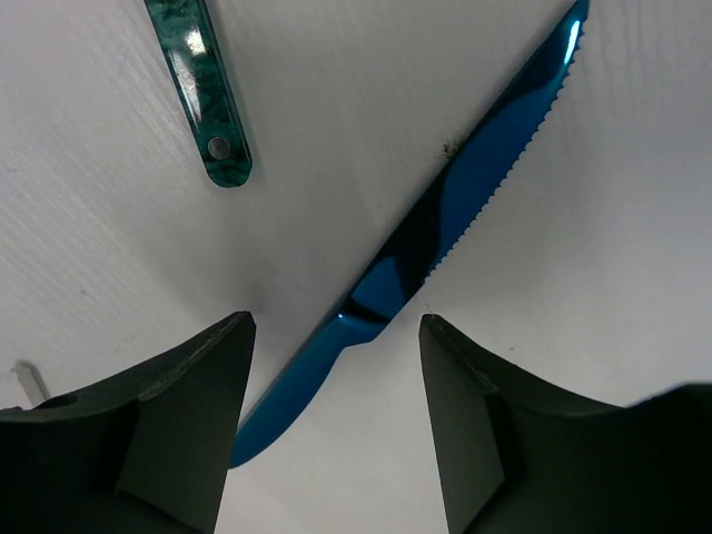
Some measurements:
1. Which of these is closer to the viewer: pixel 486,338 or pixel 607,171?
pixel 607,171
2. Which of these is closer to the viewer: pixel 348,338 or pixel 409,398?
pixel 348,338
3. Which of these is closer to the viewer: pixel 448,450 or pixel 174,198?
pixel 448,450
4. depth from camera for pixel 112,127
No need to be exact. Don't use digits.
twelve centimetres
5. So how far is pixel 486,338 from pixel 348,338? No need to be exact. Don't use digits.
five centimetres
